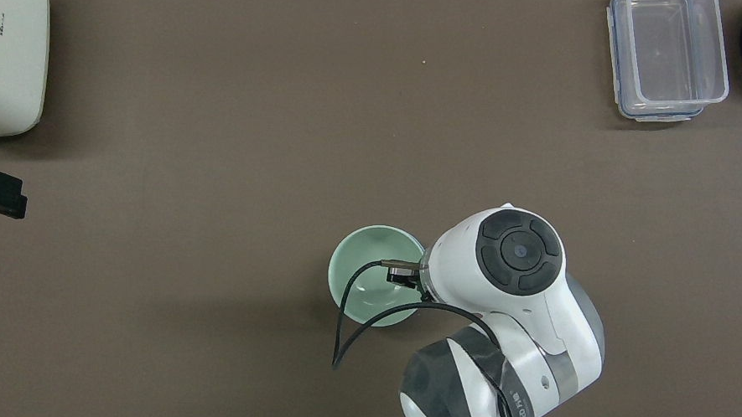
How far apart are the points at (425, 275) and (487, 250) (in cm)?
15.6
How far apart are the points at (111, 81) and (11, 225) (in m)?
0.26
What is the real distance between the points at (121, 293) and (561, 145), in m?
0.69
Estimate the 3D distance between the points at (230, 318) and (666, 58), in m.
0.77
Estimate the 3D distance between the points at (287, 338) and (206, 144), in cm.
31.9
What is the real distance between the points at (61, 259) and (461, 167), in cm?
60.9
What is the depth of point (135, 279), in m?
0.84
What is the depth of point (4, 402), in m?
0.82
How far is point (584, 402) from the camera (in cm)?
82.6
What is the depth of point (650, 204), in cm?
85.4
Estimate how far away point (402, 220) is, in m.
0.86
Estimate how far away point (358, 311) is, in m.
0.79
